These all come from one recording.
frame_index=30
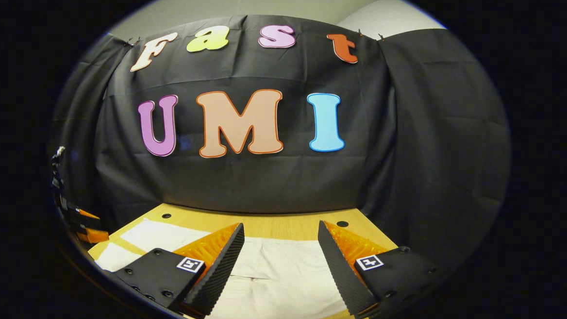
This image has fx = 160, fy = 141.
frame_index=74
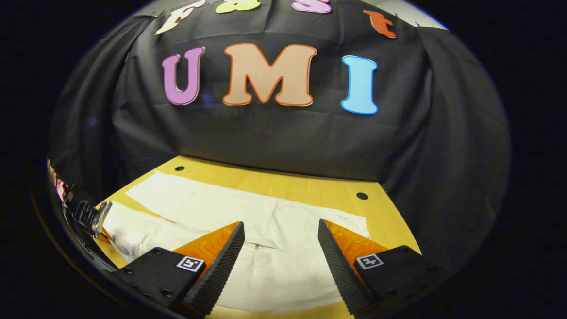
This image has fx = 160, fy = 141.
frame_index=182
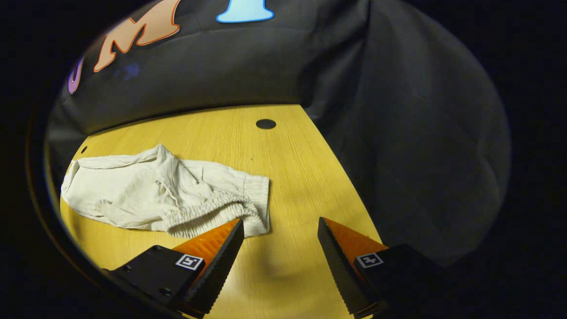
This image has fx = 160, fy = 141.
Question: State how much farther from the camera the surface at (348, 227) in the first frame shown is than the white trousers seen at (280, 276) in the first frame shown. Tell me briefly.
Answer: Just about 8.3 in.

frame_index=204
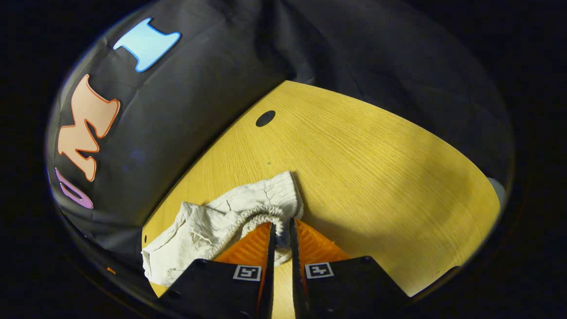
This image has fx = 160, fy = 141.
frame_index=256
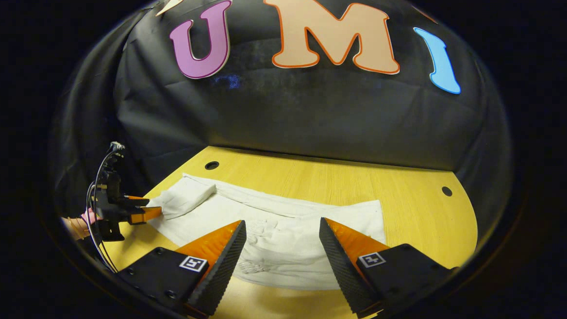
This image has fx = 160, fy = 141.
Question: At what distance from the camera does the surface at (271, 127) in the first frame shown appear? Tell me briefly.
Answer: Roughly 23.0 in.

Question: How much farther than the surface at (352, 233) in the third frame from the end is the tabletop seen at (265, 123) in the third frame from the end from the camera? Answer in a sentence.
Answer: The gap is 10.7 in.

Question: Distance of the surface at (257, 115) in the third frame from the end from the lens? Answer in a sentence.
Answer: It's 15.8 in away.

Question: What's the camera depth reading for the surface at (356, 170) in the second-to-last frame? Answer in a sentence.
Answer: That's 6.4 in.

